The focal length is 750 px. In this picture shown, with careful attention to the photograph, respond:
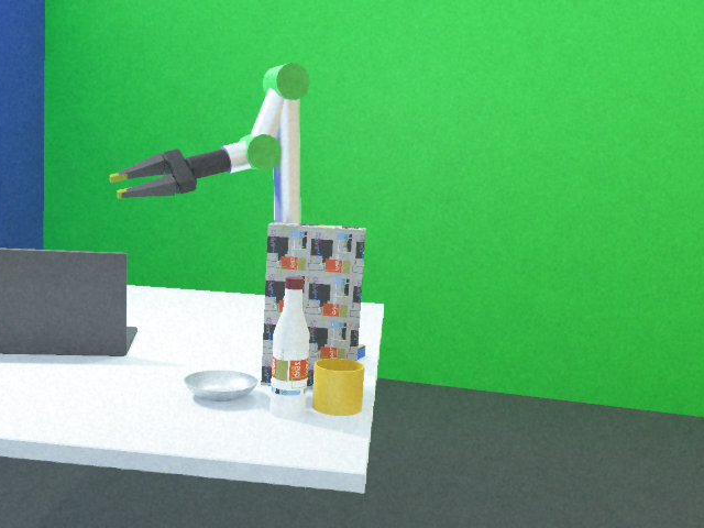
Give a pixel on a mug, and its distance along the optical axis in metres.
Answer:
(338, 386), 1.267 metres

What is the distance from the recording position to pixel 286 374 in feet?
4.032

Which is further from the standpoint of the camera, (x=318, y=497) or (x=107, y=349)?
(x=318, y=497)

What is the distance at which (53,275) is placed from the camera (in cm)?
147.5

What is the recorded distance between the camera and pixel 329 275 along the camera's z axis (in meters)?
1.384

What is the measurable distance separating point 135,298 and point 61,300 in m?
0.693

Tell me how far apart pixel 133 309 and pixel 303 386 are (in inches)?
36.95

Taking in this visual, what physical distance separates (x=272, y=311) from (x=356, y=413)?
25.1cm

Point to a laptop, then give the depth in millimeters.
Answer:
(36, 301), 1485 millimeters

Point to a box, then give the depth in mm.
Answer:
(323,289), 1387 mm

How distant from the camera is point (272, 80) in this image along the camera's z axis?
146.3 centimetres

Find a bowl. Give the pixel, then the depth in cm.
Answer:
[220, 383], 137.6 cm

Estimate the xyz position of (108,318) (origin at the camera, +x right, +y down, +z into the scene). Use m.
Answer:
(-0.499, 0.112, 1.519)

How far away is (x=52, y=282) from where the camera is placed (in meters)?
1.478

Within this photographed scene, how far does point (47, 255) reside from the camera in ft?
4.796

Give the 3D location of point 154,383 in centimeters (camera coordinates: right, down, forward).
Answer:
(-36.7, 22.2, 138.0)

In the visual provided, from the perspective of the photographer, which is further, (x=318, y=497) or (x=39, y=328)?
(x=318, y=497)

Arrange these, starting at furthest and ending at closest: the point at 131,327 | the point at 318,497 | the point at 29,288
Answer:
1. the point at 318,497
2. the point at 131,327
3. the point at 29,288

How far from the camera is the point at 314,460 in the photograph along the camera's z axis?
107.4 cm

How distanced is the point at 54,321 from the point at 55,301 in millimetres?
43

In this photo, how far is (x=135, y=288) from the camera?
2.345 m
